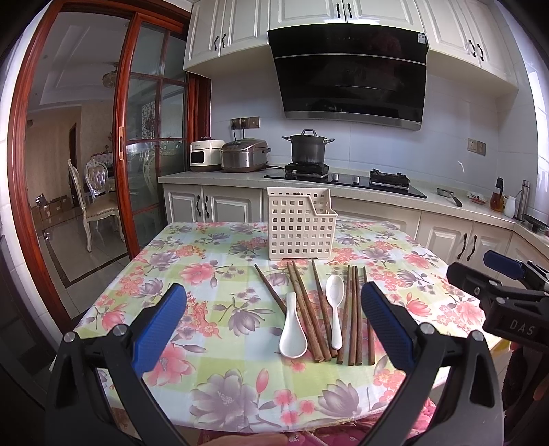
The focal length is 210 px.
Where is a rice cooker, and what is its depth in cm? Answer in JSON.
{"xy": [205, 151], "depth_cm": 132.0}
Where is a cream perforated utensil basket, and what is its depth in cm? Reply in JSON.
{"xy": [302, 217], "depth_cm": 42.9}
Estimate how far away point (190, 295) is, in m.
0.339
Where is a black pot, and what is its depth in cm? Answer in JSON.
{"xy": [307, 148], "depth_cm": 105.9}
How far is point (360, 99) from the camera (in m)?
1.019
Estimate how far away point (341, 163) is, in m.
1.347
